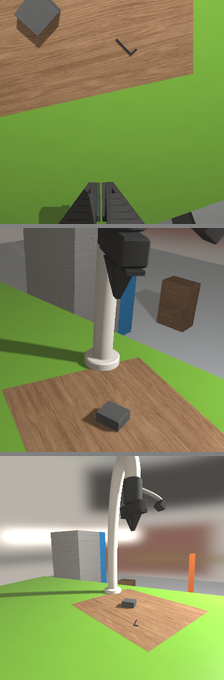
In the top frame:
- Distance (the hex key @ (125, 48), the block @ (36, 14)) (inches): 6
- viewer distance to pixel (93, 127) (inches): 19
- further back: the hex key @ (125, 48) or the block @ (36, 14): hex key
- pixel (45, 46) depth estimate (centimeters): 37
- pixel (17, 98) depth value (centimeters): 43
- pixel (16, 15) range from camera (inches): 13
